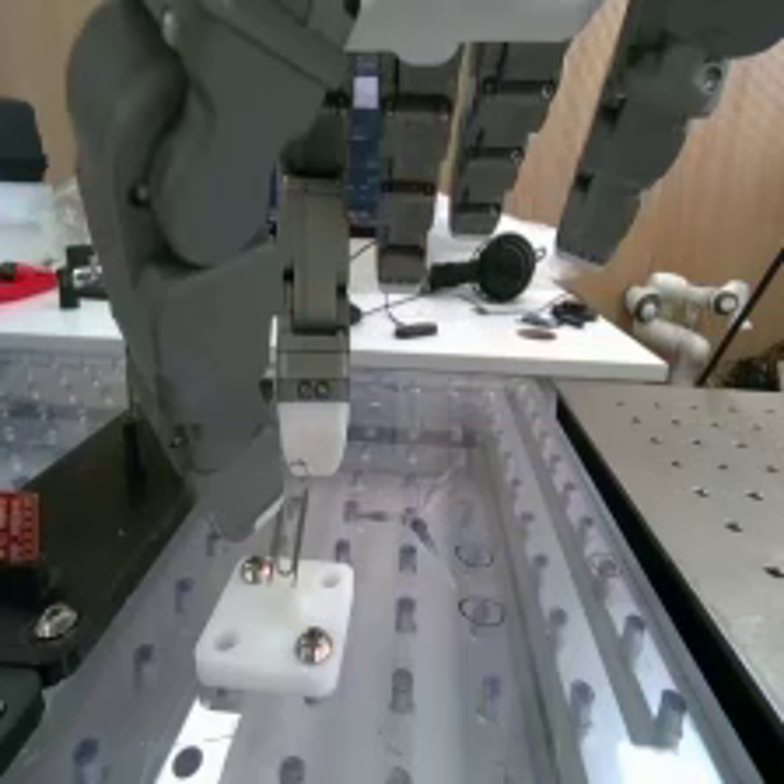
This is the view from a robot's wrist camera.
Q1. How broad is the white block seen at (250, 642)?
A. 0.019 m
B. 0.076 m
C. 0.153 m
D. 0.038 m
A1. D

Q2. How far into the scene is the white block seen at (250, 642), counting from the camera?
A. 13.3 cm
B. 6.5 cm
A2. A

